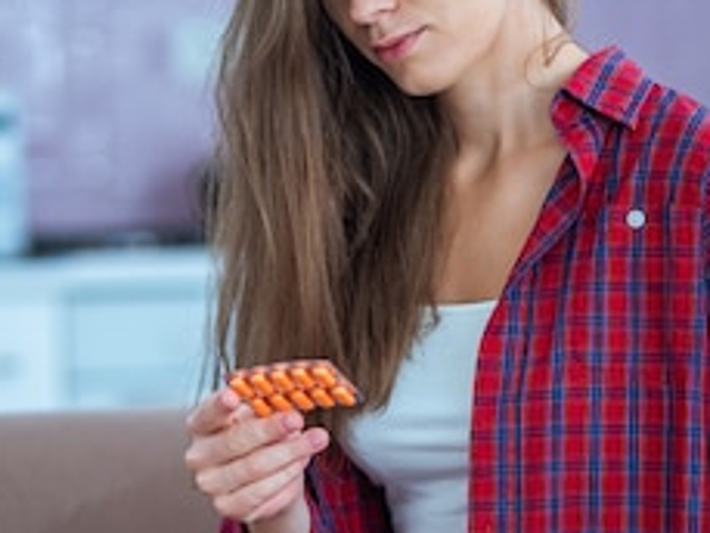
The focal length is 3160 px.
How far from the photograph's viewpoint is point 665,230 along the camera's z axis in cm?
212

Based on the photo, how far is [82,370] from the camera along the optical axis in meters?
5.44

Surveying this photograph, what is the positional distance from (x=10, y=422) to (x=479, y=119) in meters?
0.60

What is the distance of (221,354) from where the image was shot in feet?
7.72

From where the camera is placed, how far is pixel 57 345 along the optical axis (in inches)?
213

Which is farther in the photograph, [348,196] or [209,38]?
[209,38]

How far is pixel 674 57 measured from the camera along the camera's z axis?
6432 millimetres

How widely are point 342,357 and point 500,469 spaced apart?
7.0 inches

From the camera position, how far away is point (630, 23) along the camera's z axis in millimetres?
6418

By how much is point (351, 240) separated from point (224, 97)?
0.48 feet

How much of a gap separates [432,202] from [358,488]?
0.21 metres

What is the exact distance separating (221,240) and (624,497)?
0.42 m

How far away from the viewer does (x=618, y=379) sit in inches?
83.3

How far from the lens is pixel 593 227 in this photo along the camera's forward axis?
7.03 ft

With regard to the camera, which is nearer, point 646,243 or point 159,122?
point 646,243

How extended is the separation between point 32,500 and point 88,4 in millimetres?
3603

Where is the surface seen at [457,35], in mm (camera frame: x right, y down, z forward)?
(71, -162, 2221)

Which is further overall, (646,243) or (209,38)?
(209,38)

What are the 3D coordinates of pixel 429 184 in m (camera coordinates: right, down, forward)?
(0.05, -0.06, 2.30)

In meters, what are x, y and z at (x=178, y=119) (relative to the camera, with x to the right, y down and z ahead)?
(-0.34, -0.29, 6.15)

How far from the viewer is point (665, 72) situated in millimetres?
6430
